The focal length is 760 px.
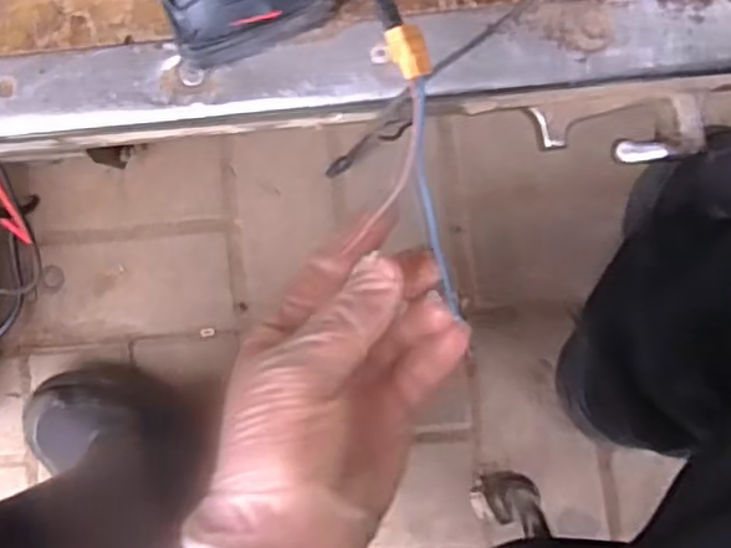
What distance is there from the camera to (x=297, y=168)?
2.223 feet

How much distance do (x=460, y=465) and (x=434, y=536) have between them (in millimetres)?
62

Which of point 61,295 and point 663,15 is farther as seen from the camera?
point 61,295

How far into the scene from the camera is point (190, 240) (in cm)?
68.7

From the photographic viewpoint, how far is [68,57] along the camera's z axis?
0.368 meters

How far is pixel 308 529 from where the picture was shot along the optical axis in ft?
0.948

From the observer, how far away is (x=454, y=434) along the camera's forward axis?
71.5 cm

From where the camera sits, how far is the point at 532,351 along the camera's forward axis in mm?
700

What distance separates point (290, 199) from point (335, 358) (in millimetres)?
403

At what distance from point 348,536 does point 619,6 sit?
0.894 ft

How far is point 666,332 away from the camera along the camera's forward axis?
55.5 centimetres

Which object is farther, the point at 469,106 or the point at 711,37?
the point at 469,106

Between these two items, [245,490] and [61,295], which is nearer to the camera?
[245,490]

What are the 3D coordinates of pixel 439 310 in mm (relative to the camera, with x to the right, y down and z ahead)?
(28, 13, 328)

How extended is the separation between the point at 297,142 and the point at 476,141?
156 millimetres

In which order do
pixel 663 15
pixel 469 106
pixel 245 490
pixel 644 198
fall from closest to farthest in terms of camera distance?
1. pixel 245 490
2. pixel 663 15
3. pixel 469 106
4. pixel 644 198

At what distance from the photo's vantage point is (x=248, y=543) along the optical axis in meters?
0.282

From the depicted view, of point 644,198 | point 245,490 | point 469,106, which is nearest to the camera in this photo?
point 245,490

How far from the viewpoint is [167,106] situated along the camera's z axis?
0.378 meters

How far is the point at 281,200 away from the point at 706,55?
1.245ft

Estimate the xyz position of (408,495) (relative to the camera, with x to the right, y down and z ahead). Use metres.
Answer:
(0.030, 0.184, 0.715)

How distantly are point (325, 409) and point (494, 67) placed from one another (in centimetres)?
19.5

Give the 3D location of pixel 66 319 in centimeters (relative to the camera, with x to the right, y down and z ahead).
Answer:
(-27.6, 4.4, 68.2)
